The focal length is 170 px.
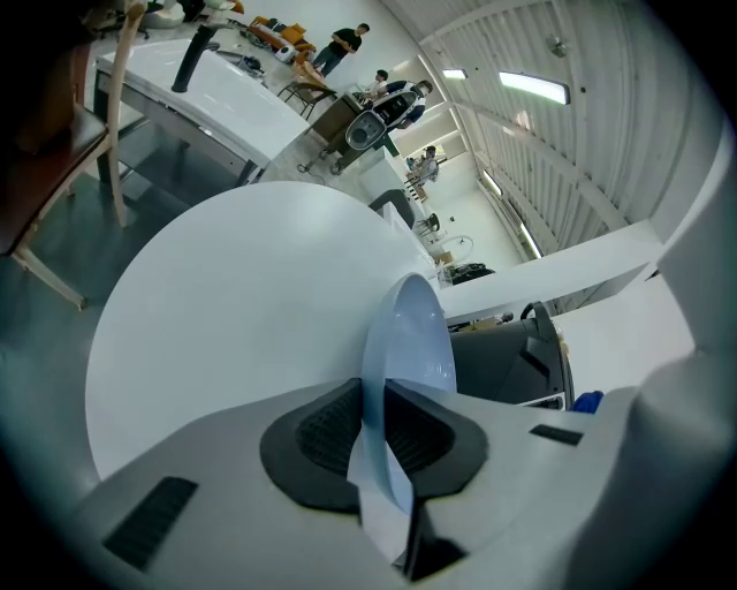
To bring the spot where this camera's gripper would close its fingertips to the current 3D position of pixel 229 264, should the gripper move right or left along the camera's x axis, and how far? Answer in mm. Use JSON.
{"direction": "left", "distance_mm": 87}

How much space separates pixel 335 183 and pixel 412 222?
1313mm

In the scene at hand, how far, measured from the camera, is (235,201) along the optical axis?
0.288 feet

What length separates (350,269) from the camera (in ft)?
0.551

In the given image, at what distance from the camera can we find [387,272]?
8.87 inches

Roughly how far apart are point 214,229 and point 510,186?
17.493 ft

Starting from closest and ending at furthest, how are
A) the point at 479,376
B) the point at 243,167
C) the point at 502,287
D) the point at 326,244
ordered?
the point at 326,244
the point at 243,167
the point at 479,376
the point at 502,287

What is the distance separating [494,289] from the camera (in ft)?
3.283

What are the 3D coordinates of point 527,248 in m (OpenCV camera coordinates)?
(3.820, -1.086, 3.241)

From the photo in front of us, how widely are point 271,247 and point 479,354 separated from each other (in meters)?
0.763

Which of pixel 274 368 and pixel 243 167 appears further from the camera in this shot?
pixel 243 167

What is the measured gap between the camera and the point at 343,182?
212.7 centimetres

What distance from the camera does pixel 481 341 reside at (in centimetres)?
62.6

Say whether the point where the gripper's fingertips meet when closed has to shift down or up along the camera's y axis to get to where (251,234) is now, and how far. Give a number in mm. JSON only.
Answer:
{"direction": "up", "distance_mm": 91}

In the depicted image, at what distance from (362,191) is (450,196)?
391.5 cm

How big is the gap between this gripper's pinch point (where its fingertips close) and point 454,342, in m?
0.708

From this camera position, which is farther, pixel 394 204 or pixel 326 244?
pixel 394 204

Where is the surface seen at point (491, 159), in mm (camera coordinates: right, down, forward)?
(3208, -3510, 3314)

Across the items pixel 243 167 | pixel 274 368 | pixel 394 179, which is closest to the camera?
pixel 274 368

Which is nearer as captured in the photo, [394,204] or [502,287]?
[502,287]

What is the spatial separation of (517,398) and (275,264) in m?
0.796

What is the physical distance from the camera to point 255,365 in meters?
0.084

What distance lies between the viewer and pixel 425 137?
148.45 inches

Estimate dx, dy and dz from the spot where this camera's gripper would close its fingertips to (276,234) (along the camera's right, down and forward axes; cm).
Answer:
(-7.2, -9.5, 0.1)

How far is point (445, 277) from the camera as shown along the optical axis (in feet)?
5.238

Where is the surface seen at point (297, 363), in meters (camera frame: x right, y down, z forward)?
(-0.046, 0.046, 0.105)

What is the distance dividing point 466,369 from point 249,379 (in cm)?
74.7
